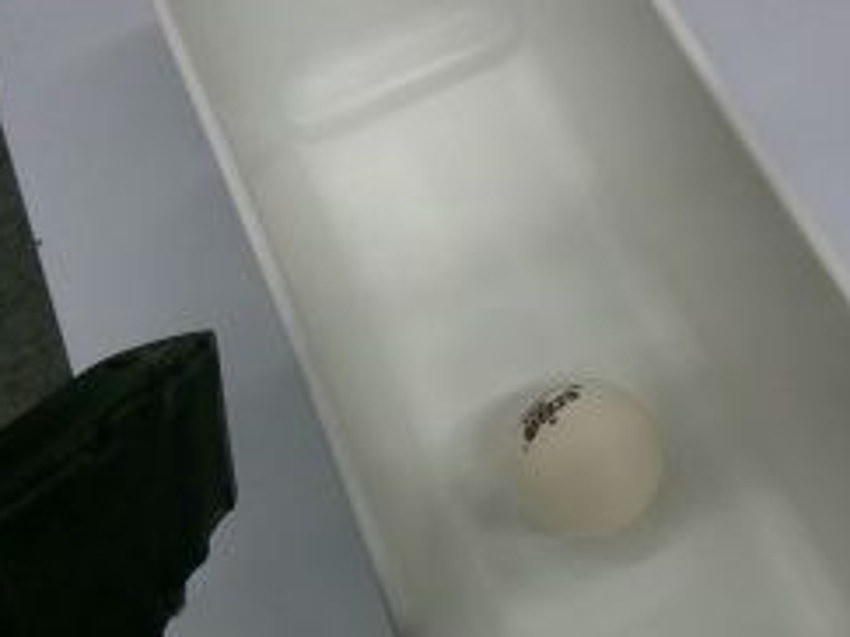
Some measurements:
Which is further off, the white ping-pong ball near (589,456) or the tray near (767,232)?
The white ping-pong ball

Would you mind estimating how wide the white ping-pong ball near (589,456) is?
Roughly 3.7 centimeters

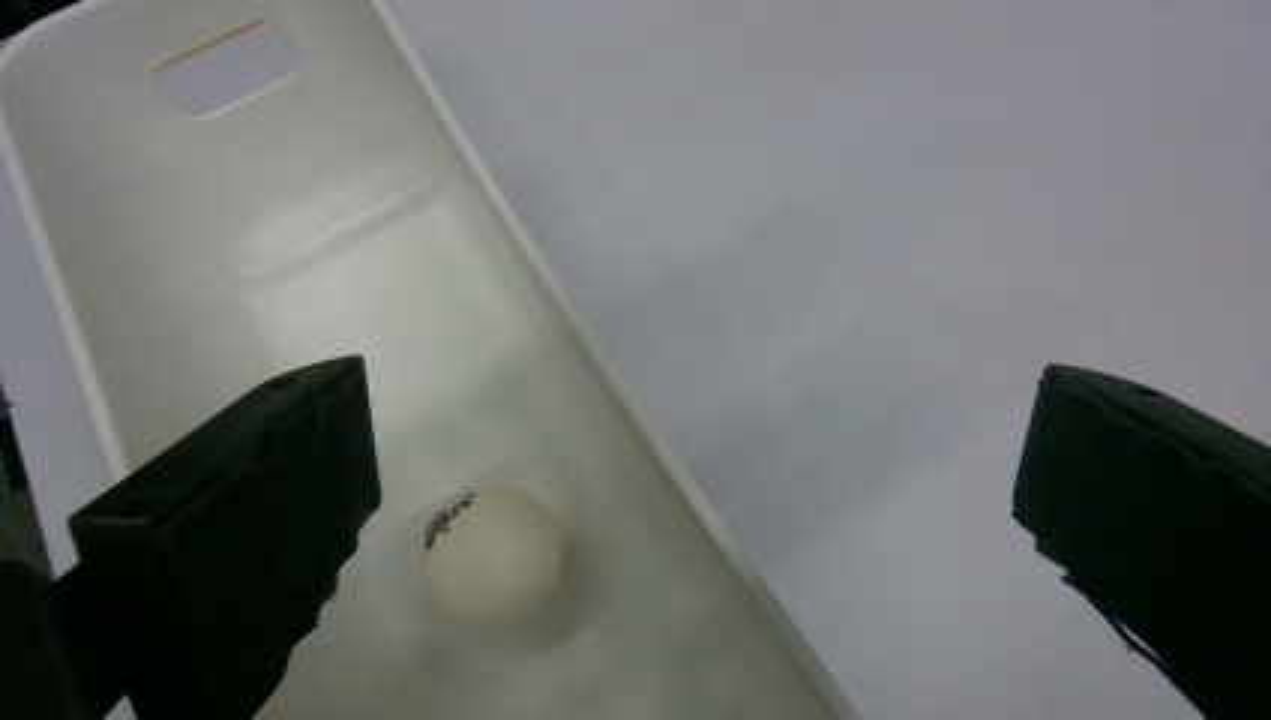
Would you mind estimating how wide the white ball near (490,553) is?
Roughly 3.9 centimeters

